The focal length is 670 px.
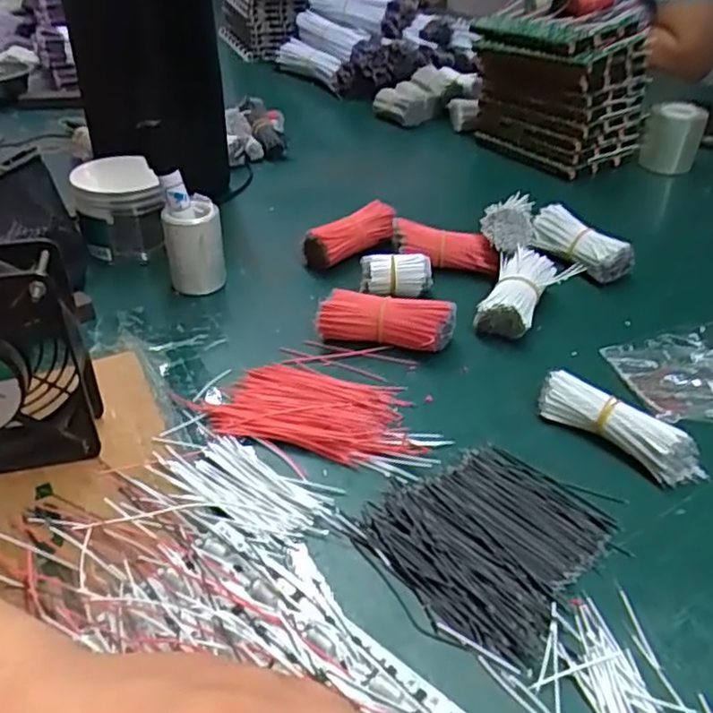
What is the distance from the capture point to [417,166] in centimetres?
78.5

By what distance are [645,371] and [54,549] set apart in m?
0.377

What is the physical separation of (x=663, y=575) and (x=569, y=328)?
0.209m

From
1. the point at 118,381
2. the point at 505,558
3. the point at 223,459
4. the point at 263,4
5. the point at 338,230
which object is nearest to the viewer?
the point at 505,558

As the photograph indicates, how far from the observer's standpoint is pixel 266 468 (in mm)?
380

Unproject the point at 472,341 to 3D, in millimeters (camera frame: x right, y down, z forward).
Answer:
(84, -11, 487)

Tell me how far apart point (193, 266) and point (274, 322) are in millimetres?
77

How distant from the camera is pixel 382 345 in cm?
47.4

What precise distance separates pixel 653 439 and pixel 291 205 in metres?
0.429

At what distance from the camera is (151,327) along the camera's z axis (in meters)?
0.500

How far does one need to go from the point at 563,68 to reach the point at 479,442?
1.478 ft

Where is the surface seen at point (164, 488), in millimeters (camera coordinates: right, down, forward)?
(-103, 71, 361)

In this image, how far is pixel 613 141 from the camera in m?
0.725

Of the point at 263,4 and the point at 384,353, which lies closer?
the point at 384,353

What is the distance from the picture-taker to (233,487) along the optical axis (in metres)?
0.367

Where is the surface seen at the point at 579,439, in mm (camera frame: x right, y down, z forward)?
(134, 50, 404)

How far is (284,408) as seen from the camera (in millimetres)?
414

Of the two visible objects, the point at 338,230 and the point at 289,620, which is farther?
the point at 338,230

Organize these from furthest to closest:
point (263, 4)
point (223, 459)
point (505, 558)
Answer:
point (263, 4)
point (223, 459)
point (505, 558)

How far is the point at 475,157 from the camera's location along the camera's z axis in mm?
781

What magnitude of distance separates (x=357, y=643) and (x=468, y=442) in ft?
0.475

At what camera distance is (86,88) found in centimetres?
82.3

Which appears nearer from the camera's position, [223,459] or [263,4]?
[223,459]
